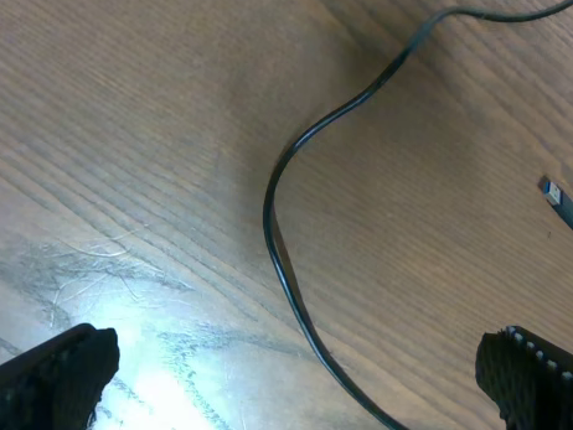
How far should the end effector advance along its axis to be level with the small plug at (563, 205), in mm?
180 millimetres

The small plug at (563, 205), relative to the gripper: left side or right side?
right

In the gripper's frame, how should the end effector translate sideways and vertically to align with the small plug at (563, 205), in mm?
183 millimetres right / 48 millimetres down

